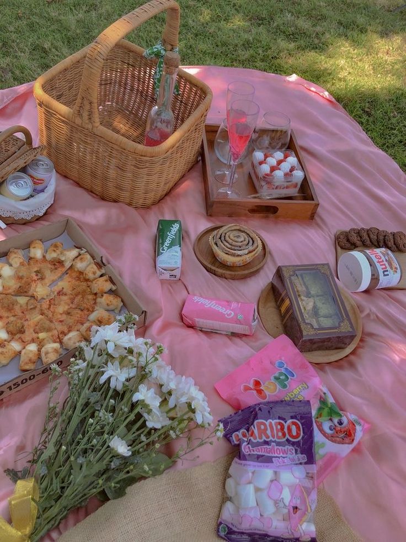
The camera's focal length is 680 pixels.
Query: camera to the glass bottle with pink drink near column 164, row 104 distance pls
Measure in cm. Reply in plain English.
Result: From the lens, the glass bottle with pink drink near column 164, row 104 is about 138.1 centimetres away.
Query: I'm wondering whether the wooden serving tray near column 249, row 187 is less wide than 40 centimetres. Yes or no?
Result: yes
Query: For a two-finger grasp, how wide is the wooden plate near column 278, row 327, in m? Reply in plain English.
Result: From the image, the width of the wooden plate near column 278, row 327 is estimated at 0.198 metres.
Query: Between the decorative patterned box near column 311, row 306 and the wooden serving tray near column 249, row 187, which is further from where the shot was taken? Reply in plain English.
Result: Comparing the decorative patterned box near column 311, row 306 and the wooden serving tray near column 249, row 187, the more distant object is the wooden serving tray.
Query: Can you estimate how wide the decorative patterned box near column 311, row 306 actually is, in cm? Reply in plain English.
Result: The decorative patterned box near column 311, row 306 is approximately 11.6 centimetres in width.
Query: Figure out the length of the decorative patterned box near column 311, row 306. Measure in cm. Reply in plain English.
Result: Judging from the image, the decorative patterned box near column 311, row 306 is about 17.2 centimetres long.
